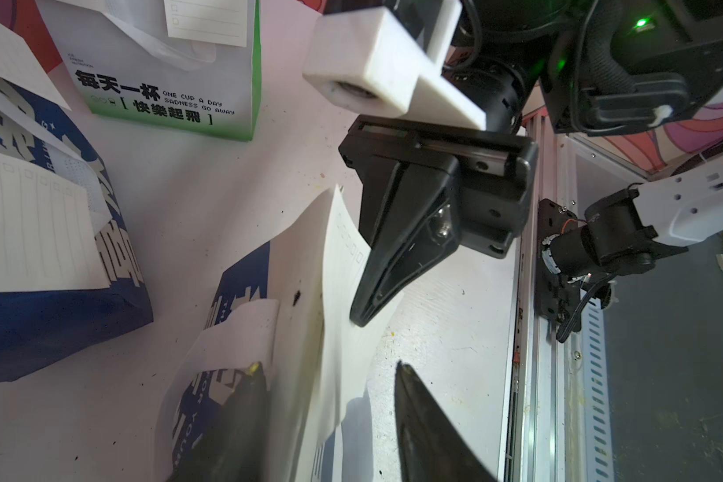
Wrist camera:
Specify the displacement of the fingertips to the green-white bag at (178,90), resolved along the gripper's left-right, up-down and forward-back axes.
Left 0.176 m, then up 0.052 m, then forward 0.309 m

Along the gripper's axis, how far is the blue-white Chinese-character bag at (18,329) ahead of the jaws?
0.063 m

left or right for the blue-white Chinese-character bag at (18,329)
Left

